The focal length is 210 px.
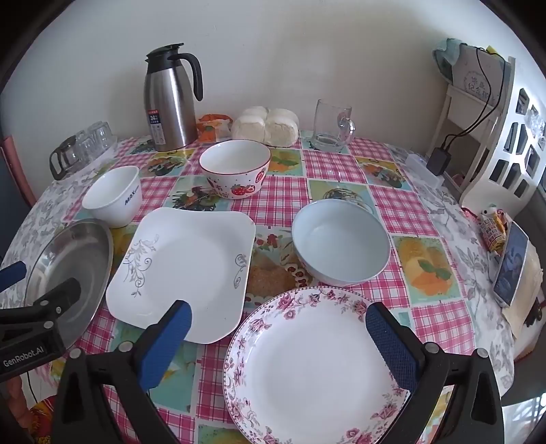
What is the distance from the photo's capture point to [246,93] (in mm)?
479

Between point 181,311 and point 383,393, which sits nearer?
point 181,311

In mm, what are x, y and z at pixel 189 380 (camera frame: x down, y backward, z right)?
(139, -161, -87)

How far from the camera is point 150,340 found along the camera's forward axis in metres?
0.067

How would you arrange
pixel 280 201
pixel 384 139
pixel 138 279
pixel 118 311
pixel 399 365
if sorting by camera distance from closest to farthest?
pixel 399 365 → pixel 118 311 → pixel 138 279 → pixel 280 201 → pixel 384 139

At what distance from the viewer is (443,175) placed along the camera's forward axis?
0.462 meters

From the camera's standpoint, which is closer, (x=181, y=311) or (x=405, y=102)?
(x=181, y=311)

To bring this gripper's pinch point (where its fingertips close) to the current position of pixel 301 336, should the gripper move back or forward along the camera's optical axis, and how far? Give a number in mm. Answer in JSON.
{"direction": "forward", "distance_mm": 67}

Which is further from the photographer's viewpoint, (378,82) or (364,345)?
(378,82)

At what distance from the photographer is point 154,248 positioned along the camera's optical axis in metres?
0.248

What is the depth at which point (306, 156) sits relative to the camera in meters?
0.426

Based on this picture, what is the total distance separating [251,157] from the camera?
344 mm

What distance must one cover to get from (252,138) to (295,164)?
0.120 metres

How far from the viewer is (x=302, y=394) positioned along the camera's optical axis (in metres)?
0.159

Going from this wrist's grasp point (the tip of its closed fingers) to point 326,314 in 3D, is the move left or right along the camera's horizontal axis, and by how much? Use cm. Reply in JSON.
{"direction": "right", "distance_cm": 5.2}

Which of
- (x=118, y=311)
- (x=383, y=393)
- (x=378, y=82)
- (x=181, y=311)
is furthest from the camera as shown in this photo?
(x=378, y=82)

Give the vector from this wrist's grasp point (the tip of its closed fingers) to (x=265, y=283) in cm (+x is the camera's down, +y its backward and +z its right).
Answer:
(1.3, -11.0, -1.4)

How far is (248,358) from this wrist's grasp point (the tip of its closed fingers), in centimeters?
9.2

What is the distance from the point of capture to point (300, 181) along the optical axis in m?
0.364

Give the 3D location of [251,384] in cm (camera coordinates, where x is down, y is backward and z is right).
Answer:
(13.3, -16.1, -2.4)

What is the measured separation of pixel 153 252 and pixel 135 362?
22.4cm

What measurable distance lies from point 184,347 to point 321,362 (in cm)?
14.1

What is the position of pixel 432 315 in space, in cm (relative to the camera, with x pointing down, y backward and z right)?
(10.0, -21.0, 20.8)

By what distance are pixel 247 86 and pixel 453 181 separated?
65.1 centimetres

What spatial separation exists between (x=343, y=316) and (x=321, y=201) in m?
0.138

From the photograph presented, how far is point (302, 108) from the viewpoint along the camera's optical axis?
0.514 metres

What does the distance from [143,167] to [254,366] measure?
46.2 centimetres
